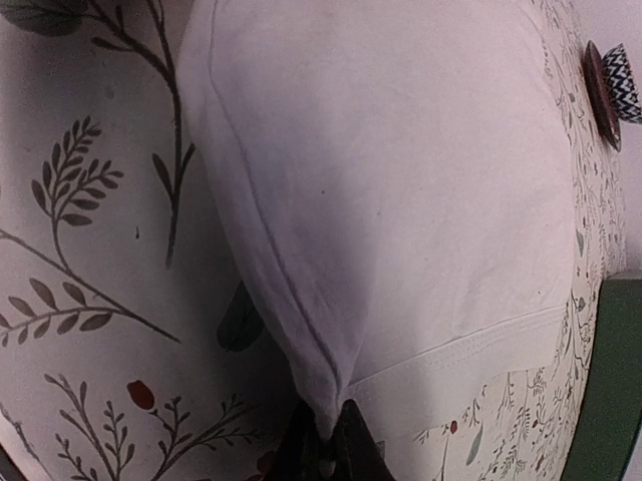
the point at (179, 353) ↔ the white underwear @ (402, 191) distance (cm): 8
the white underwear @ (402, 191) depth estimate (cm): 11
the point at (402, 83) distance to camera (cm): 11
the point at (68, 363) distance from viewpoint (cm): 6
